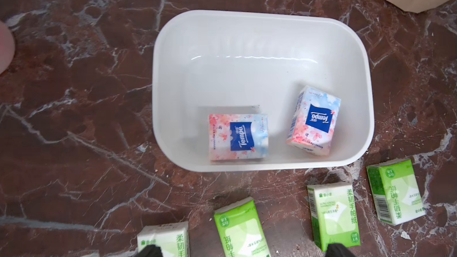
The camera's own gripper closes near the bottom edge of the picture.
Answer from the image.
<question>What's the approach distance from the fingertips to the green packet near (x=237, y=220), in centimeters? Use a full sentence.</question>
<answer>The forward offset of the green packet near (x=237, y=220) from the gripper's fingertips along the tool axis is 10.5 centimeters.</answer>
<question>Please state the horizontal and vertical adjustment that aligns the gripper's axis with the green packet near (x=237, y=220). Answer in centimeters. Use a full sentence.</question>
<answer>To center the green packet near (x=237, y=220) on the tool axis, the gripper moves 0.7 centimeters left and 9.1 centimeters down.</answer>
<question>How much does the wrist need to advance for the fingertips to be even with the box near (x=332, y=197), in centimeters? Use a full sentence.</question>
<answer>The approach-axis offset between the TCP and the box near (x=332, y=197) is 12.9 centimeters.</answer>
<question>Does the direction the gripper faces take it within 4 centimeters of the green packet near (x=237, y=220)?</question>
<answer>no</answer>
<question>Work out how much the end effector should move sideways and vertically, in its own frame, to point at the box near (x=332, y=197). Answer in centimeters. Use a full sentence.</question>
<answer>The sideways and vertical offset from the gripper's axis to the box near (x=332, y=197) is 11.2 centimeters right and 8.0 centimeters down.</answer>
